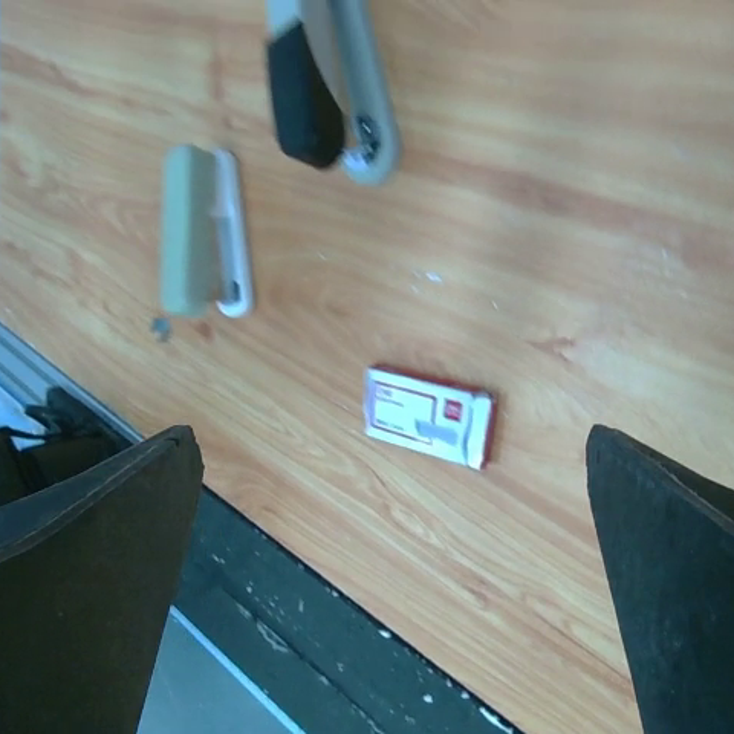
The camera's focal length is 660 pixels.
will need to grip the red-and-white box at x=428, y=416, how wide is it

0.039 meters

